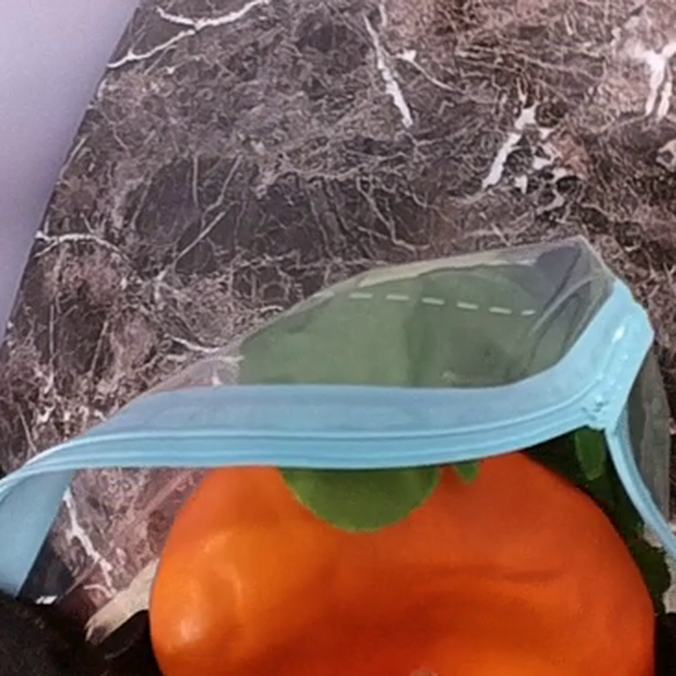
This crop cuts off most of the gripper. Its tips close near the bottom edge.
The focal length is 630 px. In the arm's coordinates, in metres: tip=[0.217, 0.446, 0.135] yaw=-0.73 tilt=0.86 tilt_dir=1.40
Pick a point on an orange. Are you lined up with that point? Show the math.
Orange: pixel (471, 638)
Going straight down, the gripper lands at: (410, 654)
Gap right in the picture ≈ 0.018 m
Gap up in the picture ≈ 0.008 m
Picture right, in the arm's axes = (cos(yaw), sin(yaw)) = (cos(-0.73), sin(-0.73)) = (0.745, -0.667)
Picture up, in the arm's axes = (-sin(yaw), cos(yaw)) = (0.667, 0.745)
Move = gap right * picture right + gap up * picture up = 0.018 * (0.745, -0.667) + 0.008 * (0.667, 0.745) = (0.019, -0.006) m
Target = tip + move = (0.217, 0.446) + (0.019, -0.006) = (0.236, 0.440) m
Distance to move = sqrt(0.019^2 + (-0.006)^2) = 0.01992 m
Lined up (within 0.02 m)? 0.01992 < 0.02, so yes
